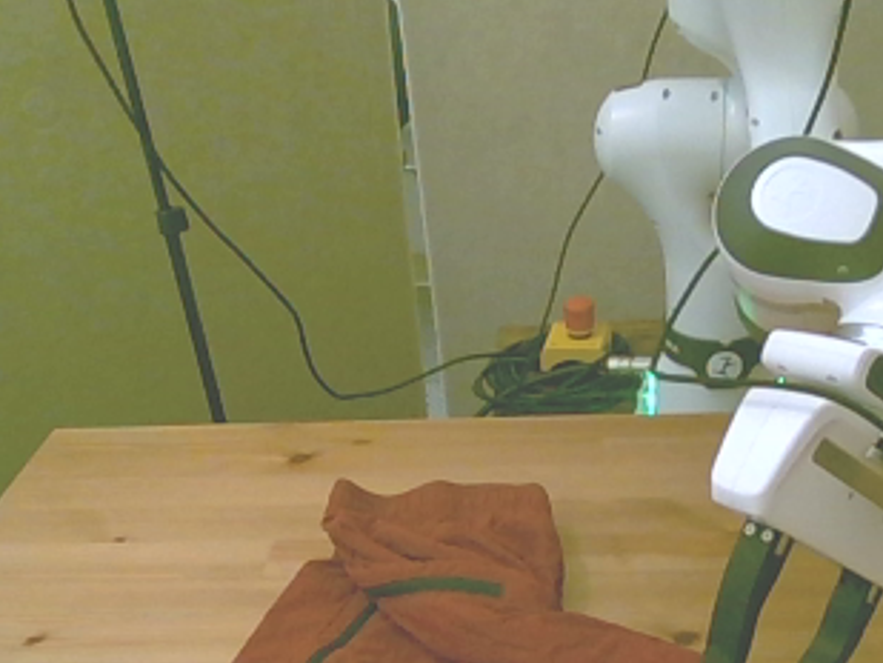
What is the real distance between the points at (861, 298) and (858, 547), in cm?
13.9
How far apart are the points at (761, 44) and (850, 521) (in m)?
0.34
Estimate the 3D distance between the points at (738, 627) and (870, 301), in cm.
19.5
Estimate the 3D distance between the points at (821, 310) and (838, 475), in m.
0.12
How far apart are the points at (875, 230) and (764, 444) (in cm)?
14.1
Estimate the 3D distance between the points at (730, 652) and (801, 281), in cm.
21.1
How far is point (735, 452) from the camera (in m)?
0.58
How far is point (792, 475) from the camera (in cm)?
57.1
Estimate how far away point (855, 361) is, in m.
0.56
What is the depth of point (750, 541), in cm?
59.7
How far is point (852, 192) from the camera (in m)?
0.61
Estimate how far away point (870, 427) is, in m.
0.59
